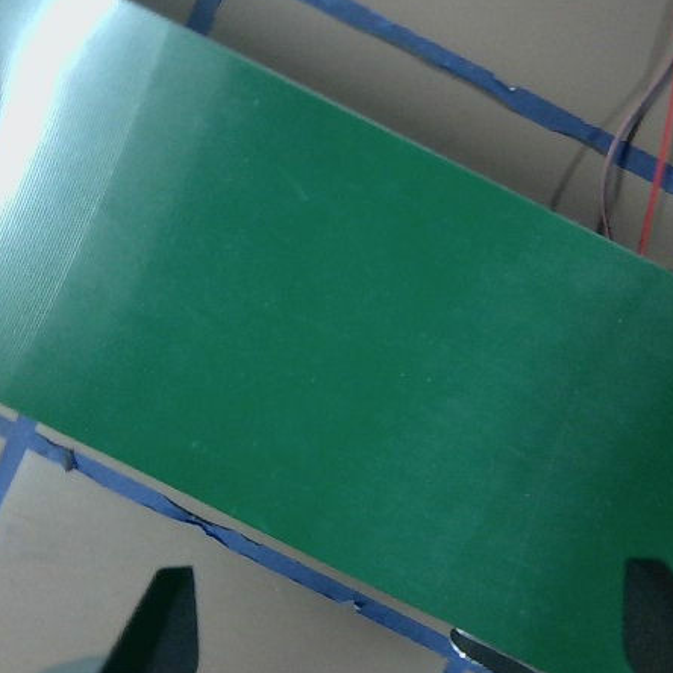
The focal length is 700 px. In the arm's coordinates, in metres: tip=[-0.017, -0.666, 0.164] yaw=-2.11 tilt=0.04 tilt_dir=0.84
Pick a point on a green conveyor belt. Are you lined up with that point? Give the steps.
Green conveyor belt: pixel (129, 234)
Spot straight below the gripper: (397, 460)
Gap right in the picture ≈ -0.090 m
Gap up in the picture ≈ 0.082 m
Picture right, in the arm's axes = (cos(yaw), sin(yaw)) = (cos(-2.11), sin(-2.11)) = (-0.513, -0.858)
Picture up, in the arm's axes = (-sin(yaw), cos(yaw)) = (0.858, -0.513)
Move = gap right × picture right + gap up × picture up = -0.090 × (-0.513, -0.858) + 0.082 × (0.858, -0.513) = (0.117, 0.035) m
Goal = tip + move = (-0.017, -0.666) + (0.117, 0.035) = (0.100, -0.631) m
Distance to move = √(0.117² + 0.035²) = 0.122 m
Lined up (within 0.02 m)? 0.122 ≥ 0.02, so no
